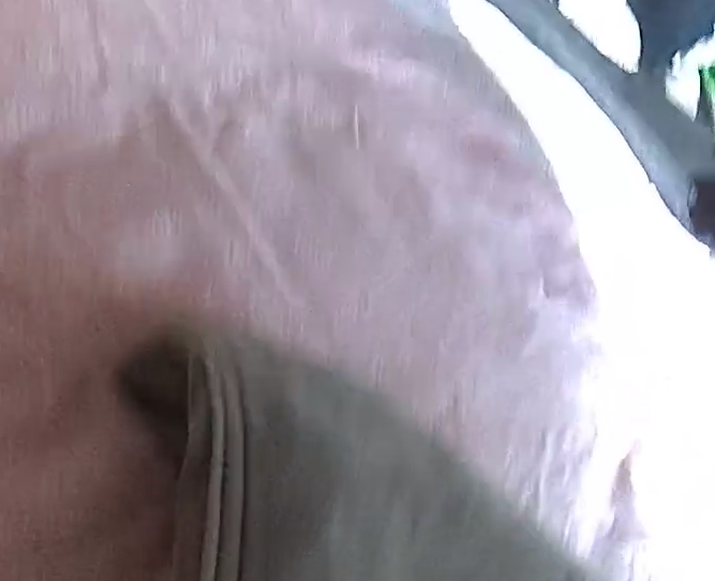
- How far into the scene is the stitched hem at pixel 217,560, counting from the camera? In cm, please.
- From the lens, the stitched hem at pixel 217,560 is about 18.4 centimetres away.
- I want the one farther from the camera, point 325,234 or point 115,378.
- Between point 115,378 and point 325,234, the one that lies farther from the camera is point 325,234.
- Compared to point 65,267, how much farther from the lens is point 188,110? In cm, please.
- Relative to the camera, point 188,110 is deeper than point 65,267 by 6.7 centimetres.
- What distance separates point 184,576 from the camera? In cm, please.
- The estimated depth of point 184,576 from the camera is 18.4 centimetres.
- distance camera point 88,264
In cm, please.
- Point 88,264 sits 23.8 centimetres from the camera.
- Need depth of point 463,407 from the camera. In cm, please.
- The camera is separated from point 463,407 by 31.6 centimetres.
